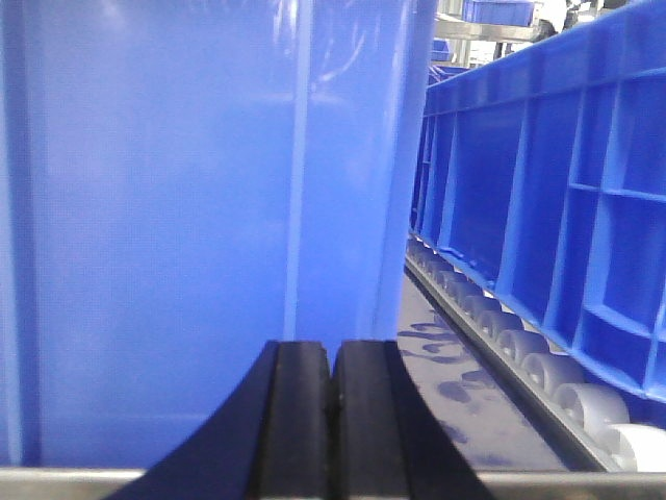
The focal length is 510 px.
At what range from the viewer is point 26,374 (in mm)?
175

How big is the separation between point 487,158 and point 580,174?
12.5cm

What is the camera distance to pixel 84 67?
154 millimetres

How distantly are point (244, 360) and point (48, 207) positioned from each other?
0.283ft

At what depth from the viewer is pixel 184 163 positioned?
16.2 cm

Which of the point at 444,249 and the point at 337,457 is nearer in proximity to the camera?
the point at 337,457

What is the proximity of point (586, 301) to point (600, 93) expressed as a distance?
10.3 cm

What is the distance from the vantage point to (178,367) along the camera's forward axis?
0.637 ft

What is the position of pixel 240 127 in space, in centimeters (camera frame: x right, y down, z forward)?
(-2.5, -3.1, 15.9)

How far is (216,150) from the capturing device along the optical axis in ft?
0.525

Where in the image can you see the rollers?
[520, 359]

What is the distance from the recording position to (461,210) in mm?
449

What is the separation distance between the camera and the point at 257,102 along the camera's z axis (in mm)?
157

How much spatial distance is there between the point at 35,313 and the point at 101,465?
0.222ft

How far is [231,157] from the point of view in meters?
0.161

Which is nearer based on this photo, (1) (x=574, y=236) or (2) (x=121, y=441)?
(2) (x=121, y=441)

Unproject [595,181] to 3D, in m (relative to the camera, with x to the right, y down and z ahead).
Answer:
(0.137, -0.022, 0.258)

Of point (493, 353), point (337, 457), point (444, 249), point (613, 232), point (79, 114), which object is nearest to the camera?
point (337, 457)
